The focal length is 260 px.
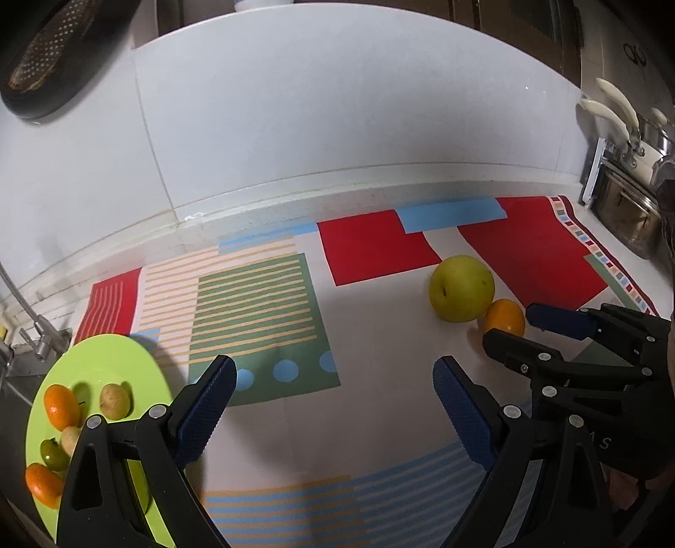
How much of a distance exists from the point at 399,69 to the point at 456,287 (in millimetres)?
220

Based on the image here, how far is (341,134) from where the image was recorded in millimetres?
229

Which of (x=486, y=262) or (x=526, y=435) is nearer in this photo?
(x=526, y=435)

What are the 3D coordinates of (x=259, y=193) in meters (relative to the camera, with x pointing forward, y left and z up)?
(0.249, 0.078, 0.097)

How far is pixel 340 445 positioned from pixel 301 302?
0.115 m

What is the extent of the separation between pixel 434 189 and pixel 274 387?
0.268m

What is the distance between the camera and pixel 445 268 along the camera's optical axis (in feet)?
0.547

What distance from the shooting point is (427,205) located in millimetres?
277

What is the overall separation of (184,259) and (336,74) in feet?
0.800

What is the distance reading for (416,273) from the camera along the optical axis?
224 mm

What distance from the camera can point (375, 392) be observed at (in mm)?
151

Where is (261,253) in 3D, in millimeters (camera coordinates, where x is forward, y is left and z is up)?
(247, 72, 33)

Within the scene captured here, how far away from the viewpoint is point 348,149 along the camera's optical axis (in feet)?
0.792

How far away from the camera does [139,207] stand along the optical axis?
21.5 cm

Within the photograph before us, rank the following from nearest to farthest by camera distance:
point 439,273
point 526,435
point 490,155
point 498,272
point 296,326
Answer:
point 526,435 < point 439,273 < point 296,326 < point 498,272 < point 490,155

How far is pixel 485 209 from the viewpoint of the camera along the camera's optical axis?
0.920 ft

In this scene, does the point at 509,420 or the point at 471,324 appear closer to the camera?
the point at 509,420
